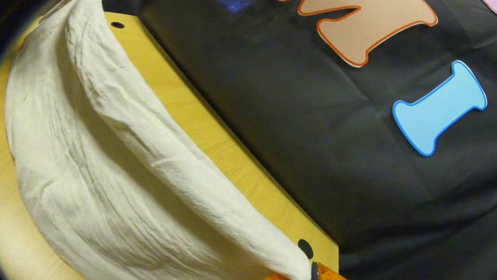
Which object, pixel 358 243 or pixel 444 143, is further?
pixel 358 243

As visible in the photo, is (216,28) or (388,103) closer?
(388,103)

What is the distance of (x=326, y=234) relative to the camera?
53.0cm

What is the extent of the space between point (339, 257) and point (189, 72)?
750 millimetres

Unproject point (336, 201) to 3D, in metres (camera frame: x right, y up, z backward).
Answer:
(0.216, -0.172, -0.490)

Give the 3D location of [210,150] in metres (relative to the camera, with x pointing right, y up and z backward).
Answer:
(-0.082, -0.023, -0.472)

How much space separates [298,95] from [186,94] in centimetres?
28.6

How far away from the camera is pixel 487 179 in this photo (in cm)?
35.1

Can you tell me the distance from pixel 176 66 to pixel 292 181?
1.640ft

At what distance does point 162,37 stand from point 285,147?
0.536 meters

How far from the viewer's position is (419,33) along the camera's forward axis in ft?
1.125

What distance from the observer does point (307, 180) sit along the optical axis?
50.3 cm

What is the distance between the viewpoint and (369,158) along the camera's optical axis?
44.2cm

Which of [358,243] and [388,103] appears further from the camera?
[358,243]

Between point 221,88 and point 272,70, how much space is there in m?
0.134

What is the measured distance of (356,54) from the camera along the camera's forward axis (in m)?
0.407

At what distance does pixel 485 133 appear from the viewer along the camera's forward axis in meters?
0.337

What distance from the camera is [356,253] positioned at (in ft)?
1.684

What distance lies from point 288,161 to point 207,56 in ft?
1.219

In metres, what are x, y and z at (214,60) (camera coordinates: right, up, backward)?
(-0.097, 0.229, -0.525)

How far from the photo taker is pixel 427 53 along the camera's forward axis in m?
0.352
